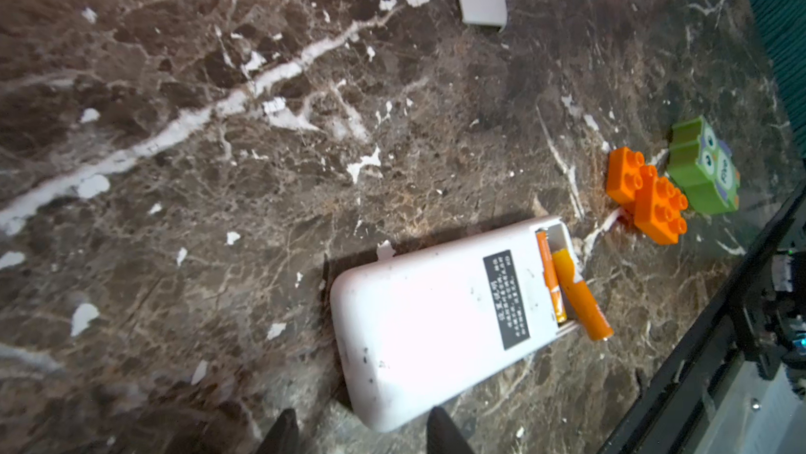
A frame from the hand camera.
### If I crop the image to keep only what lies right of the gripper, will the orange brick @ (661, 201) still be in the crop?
yes

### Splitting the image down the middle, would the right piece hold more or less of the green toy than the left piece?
more

